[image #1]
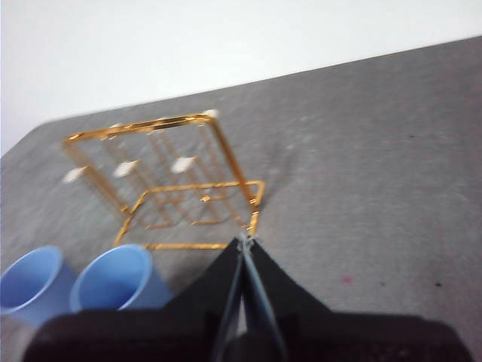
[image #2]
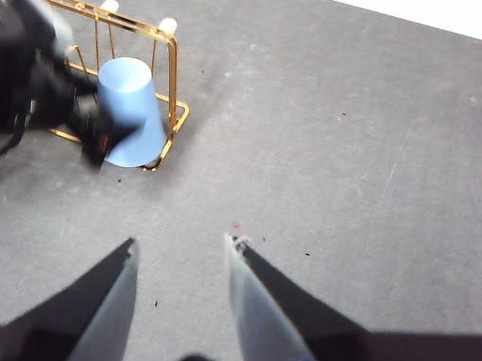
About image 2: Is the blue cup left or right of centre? left
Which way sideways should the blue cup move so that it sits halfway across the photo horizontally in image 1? right
